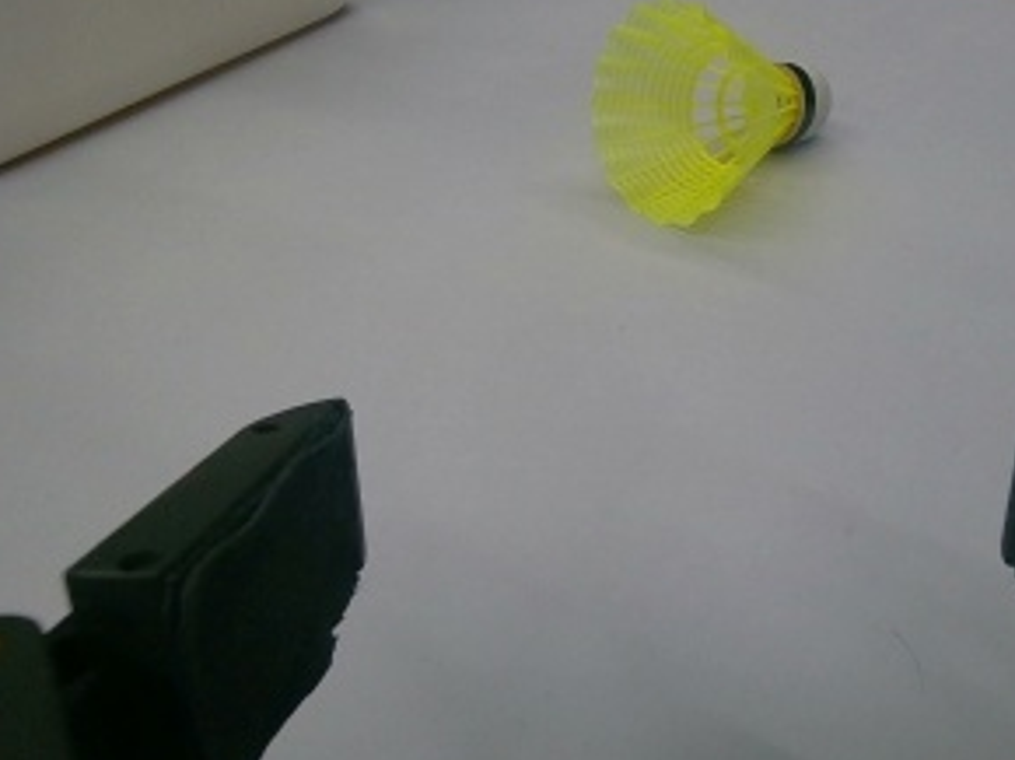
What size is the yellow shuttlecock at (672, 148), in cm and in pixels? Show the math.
Real size ≈ 6.0 cm
Edge pixels: (635, 210), (739, 39)
Size in pixels = √((739 − 635)² + (210 − 39)²) = 200 px
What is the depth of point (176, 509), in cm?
6.8
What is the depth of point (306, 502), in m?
0.08
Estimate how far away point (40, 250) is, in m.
0.26
